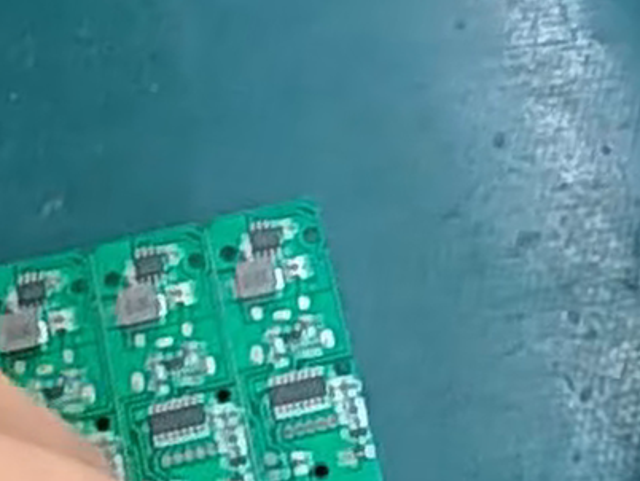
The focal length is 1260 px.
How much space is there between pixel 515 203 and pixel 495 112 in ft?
0.065

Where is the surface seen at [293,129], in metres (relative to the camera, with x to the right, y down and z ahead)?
(-0.005, -0.023, 0.259)

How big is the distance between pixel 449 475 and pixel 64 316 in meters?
0.076

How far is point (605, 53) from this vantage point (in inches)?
10.18

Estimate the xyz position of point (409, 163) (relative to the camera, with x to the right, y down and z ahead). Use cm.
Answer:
(1.8, -1.6, 25.4)

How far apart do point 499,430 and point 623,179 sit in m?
0.058

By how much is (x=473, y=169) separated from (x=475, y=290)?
0.026m

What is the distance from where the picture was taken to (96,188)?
0.254 metres

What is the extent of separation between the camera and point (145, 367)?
228 mm

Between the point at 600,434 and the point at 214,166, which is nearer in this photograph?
the point at 600,434

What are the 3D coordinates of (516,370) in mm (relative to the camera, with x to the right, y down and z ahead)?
(37, 25, 237)

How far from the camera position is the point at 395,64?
10.33 inches

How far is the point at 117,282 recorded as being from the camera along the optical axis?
23.3 cm

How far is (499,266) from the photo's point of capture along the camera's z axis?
24.5 cm

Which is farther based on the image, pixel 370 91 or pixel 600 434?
pixel 370 91

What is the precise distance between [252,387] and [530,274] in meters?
0.060

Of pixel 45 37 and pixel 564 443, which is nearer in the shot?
pixel 564 443

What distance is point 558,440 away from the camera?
0.232 meters

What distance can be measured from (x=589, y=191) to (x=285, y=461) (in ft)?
0.270

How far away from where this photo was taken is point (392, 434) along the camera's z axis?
0.234 m

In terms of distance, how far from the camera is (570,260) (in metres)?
0.244
